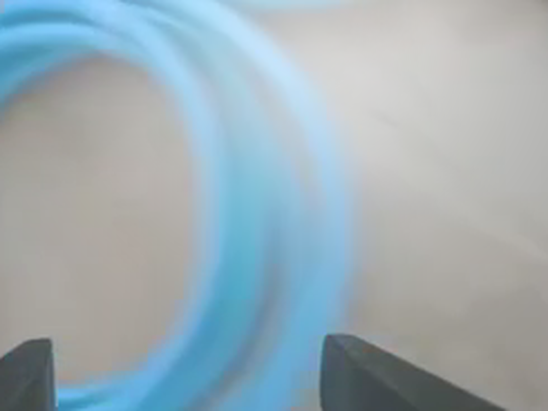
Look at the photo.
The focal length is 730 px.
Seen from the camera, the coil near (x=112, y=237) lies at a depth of 18.6cm.
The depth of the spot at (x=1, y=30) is 18.1cm.
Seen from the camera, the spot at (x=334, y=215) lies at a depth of 15.0cm.
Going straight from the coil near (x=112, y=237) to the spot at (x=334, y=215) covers 6.5cm.
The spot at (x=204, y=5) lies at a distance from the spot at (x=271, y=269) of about 6.2cm.
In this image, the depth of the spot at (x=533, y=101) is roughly 16.5cm.
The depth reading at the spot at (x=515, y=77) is 16.7cm.
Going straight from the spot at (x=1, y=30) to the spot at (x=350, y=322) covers 11.5cm.
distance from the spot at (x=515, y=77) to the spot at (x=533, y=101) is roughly 0.6cm
